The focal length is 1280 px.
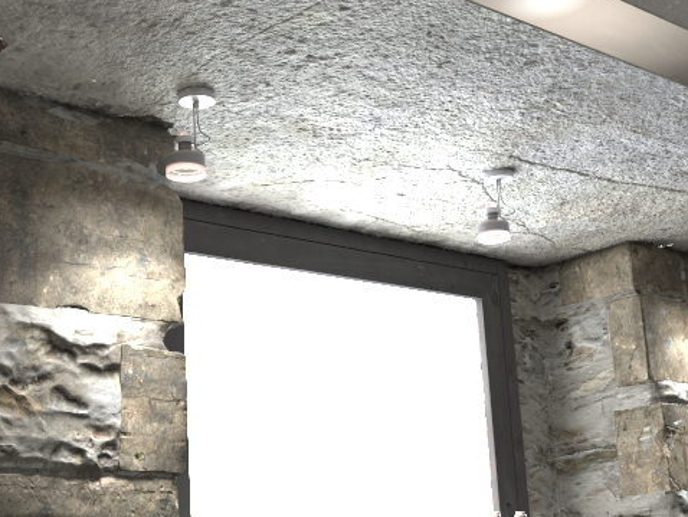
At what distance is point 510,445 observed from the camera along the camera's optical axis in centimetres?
366

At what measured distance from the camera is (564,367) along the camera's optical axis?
381cm

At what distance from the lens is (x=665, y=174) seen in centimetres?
312

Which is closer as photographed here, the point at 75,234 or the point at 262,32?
the point at 262,32

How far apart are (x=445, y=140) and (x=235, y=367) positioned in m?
0.77

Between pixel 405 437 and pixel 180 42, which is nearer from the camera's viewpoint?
pixel 180 42

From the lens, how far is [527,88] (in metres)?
2.53

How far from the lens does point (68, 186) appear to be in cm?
242

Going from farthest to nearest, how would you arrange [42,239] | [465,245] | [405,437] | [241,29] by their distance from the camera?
1. [465,245]
2. [405,437]
3. [42,239]
4. [241,29]

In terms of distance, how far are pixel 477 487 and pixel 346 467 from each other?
1.63 feet

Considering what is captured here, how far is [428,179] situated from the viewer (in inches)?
120

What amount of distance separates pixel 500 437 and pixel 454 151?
1.10m

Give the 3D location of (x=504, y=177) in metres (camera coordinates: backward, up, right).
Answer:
(-3.01, 0.19, 0.38)

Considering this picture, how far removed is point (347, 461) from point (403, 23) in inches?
55.2

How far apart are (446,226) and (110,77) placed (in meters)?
1.33

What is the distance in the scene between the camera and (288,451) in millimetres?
3137

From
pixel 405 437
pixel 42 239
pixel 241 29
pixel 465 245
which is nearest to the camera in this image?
pixel 241 29

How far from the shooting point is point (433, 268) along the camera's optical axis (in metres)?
3.61

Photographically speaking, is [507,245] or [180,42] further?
[507,245]

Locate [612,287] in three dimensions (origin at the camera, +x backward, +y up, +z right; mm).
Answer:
(-3714, -85, 784)

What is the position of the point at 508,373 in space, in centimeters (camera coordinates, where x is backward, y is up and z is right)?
(-373, -34, 48)

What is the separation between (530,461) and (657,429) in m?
0.38

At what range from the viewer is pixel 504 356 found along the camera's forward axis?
12.2 ft
